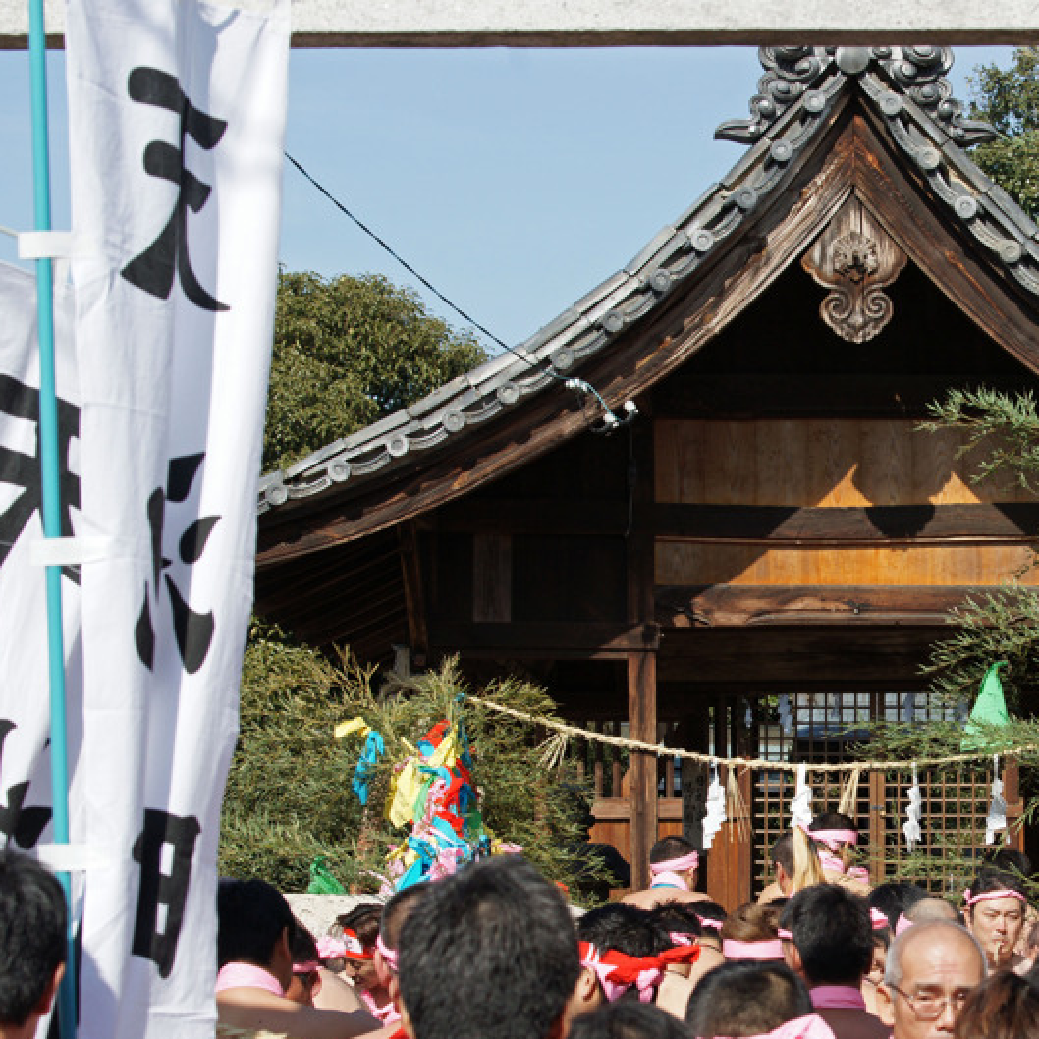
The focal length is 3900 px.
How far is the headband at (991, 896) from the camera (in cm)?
990.0
